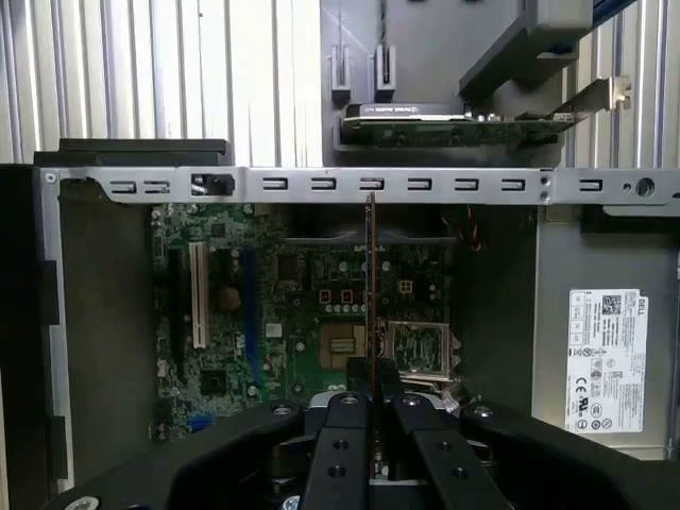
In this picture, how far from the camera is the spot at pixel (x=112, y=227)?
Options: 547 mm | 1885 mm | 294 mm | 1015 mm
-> 294 mm
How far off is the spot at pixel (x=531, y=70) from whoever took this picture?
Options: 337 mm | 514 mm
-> 337 mm
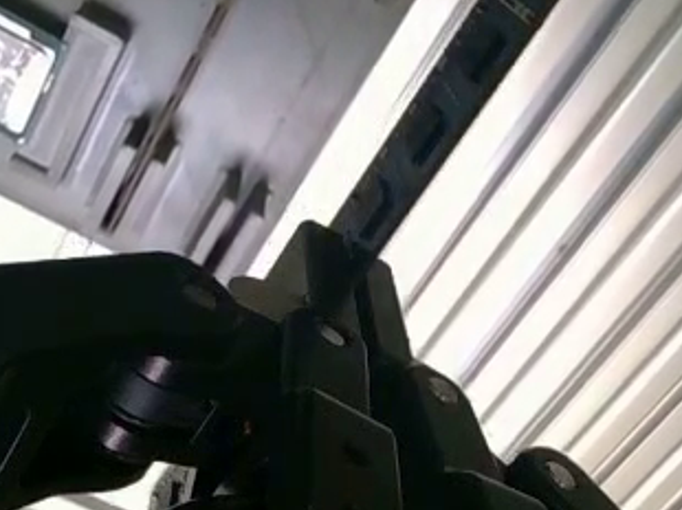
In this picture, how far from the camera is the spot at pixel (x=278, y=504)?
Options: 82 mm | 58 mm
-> 82 mm
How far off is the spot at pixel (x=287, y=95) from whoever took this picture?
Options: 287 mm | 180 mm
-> 287 mm
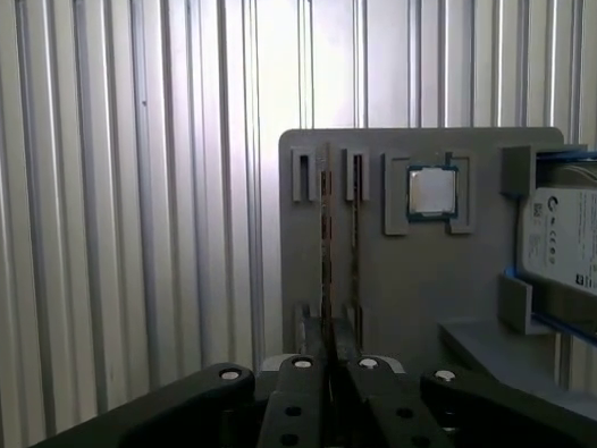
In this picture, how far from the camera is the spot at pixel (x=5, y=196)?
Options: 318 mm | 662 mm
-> 318 mm
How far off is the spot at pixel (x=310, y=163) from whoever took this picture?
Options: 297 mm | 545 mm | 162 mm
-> 297 mm
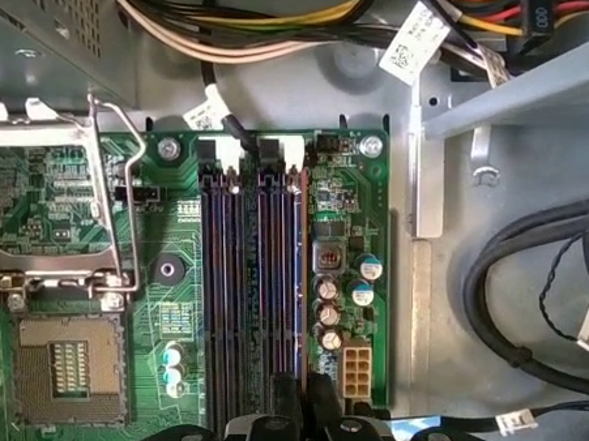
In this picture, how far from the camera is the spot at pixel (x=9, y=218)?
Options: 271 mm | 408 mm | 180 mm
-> 180 mm
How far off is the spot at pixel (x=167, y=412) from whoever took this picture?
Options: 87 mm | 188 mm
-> 188 mm
